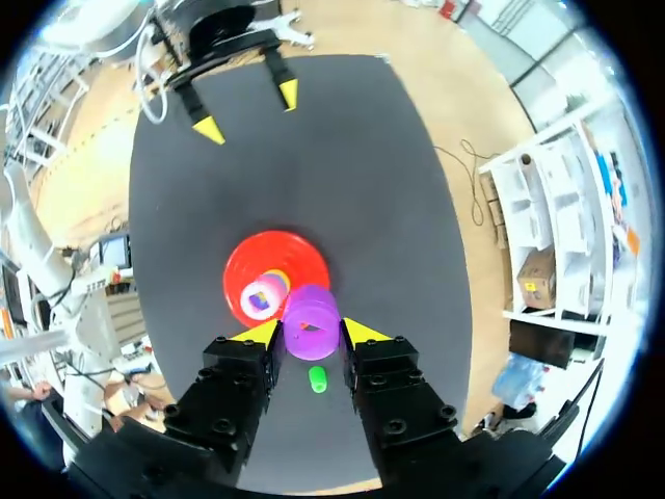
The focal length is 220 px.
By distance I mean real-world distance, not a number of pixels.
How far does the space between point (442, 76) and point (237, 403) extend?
2.343 meters

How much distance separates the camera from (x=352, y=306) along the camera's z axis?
0.366 metres

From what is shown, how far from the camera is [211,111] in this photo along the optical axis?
0.362m

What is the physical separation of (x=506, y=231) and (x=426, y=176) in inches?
55.66

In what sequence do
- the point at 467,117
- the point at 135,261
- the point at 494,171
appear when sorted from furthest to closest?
the point at 467,117 > the point at 494,171 > the point at 135,261

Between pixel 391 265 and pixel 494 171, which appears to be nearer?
pixel 391 265

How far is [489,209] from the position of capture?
1256 mm

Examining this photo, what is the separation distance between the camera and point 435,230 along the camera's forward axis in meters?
0.393

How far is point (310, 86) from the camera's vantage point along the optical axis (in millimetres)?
387

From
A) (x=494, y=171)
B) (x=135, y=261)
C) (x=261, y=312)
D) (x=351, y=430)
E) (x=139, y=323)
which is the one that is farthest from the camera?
(x=494, y=171)

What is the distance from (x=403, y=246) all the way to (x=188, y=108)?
0.390 meters

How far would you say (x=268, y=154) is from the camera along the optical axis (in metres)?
0.368

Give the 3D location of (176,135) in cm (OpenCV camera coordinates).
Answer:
(-30.4, -22.8, 35.1)

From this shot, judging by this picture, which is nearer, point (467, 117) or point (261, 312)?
point (261, 312)

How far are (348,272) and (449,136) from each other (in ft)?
4.984

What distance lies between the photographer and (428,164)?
402 mm

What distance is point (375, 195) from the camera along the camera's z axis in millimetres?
383

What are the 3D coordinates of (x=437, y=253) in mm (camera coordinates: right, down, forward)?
(234, 20, 390)

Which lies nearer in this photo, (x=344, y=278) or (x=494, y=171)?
(x=344, y=278)

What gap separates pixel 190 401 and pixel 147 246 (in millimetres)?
409

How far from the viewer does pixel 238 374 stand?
69mm

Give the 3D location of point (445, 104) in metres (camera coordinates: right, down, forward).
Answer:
(1.016, -1.124, 1.301)

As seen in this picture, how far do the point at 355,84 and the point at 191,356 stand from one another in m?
0.665
